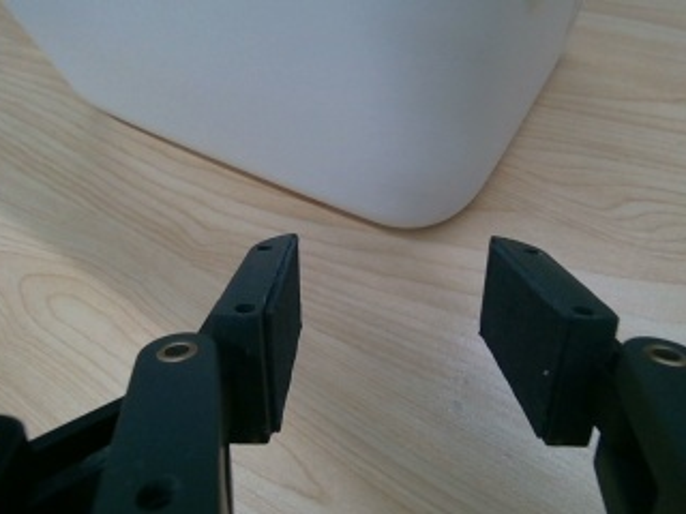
How far away from the viewer does the spot at (575, 330) sit?
A: 57.8 cm
B: 14.2 cm
C: 7.0 cm
D: 28.6 cm
Answer: C: 7.0 cm
How far away from the viewer does the spot at (479, 73) sit?
A: 29.4 cm
B: 8.8 cm
C: 13.2 cm
D: 19.7 cm
Answer: C: 13.2 cm
How far away from the viewer does the spot at (43, 195) sit?
A: 51.8 cm
B: 107.4 cm
C: 25.0 cm
Answer: C: 25.0 cm
How far away from the viewer does the spot at (348, 277) sit?
A: 4.0 cm
B: 8.8 cm
C: 19.3 cm
D: 1.8 cm
Answer: C: 19.3 cm
How far away from the viewer does the spot at (558, 67) sit?
A: 113.0 cm
B: 23.9 cm
C: 11.0 cm
D: 52.0 cm
Answer: B: 23.9 cm
How far away from the viewer does the spot at (635, 157) sit?
A: 11.2 cm
B: 20.1 cm
Answer: B: 20.1 cm
